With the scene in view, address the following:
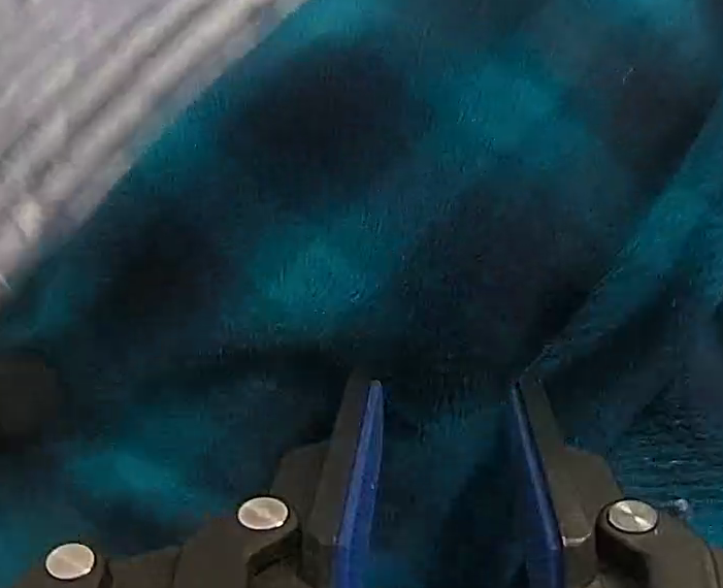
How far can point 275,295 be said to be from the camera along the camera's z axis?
133 mm

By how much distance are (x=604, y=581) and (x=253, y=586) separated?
4.5 centimetres

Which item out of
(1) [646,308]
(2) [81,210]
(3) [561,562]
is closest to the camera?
(3) [561,562]

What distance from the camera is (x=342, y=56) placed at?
14.3cm

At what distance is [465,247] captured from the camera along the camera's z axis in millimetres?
126

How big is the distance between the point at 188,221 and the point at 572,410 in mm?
93

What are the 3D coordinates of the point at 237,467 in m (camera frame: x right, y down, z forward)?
(-0.026, 0.037, 0.129)

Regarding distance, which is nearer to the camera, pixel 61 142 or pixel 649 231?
pixel 649 231

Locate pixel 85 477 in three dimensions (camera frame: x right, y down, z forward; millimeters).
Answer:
(-65, 44, 135)

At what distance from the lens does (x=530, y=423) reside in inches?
4.00

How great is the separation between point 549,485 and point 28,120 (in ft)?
0.68

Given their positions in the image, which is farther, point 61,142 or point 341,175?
point 61,142

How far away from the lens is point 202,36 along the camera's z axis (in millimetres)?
197

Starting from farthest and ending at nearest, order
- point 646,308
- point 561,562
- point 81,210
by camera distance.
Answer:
1. point 81,210
2. point 646,308
3. point 561,562

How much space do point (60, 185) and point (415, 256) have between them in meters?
0.13

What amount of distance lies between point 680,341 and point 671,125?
4.9cm

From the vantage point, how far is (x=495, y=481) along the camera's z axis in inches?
4.59

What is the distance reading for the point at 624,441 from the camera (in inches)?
4.67

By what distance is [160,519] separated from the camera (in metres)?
0.13

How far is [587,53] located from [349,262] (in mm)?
75

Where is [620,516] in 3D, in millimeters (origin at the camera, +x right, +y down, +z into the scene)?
(34, 31, 78)

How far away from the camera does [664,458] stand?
11.5 cm

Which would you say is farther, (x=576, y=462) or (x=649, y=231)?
(x=649, y=231)
